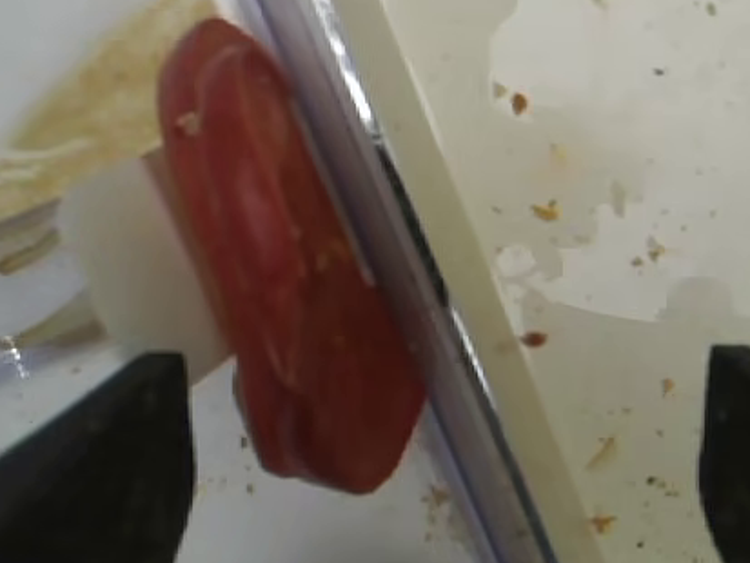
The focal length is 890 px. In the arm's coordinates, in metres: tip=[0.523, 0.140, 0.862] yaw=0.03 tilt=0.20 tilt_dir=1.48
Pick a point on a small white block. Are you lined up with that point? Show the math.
Small white block: pixel (137, 266)
Where the gripper would land: (434, 279)
Gap right in the image ≈ -0.050 m
Gap up in the image ≈ 0.013 m
Image right, in the arm's axes = (cos(yaw), sin(yaw)) = (cos(0.03), sin(0.03)) = (1.000, 0.030)
Image up, in the arm's axes = (-sin(yaw), cos(yaw)) = (-0.030, 1.000)
Move = gap right * image right + gap up * image up = -0.050 * (1.000, 0.030) + 0.013 * (-0.030, 1.000) = (-0.050, 0.011) m
Target = tip + move = (0.523, 0.140) + (-0.050, 0.011) = (0.473, 0.151) m
Distance to move = sqrt((-0.050)^2 + 0.011^2) = 0.051 m
Lined up (within 0.02 m)? 0.051 >= 0.02, so no
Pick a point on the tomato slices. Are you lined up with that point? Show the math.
Tomato slices: pixel (291, 289)
Where the gripper would land: (434, 279)
Gap right in the image ≈ -0.025 m
Gap up in the image ≈ 0.010 m
Image right, in the arm's axes = (cos(yaw), sin(yaw)) = (cos(0.03), sin(0.03)) = (1.000, 0.030)
Image up, in the arm's axes = (-sin(yaw), cos(yaw)) = (-0.030, 1.000)
Move = gap right * image right + gap up * image up = -0.025 * (1.000, 0.030) + 0.010 * (-0.030, 1.000) = (-0.025, 0.009) m
Target = tip + move = (0.523, 0.140) + (-0.025, 0.009) = (0.498, 0.149) m
Distance to move = sqrt((-0.025)^2 + 0.009^2) = 0.027 m
Lined up (within 0.02 m)? 0.027 >= 0.02, so no
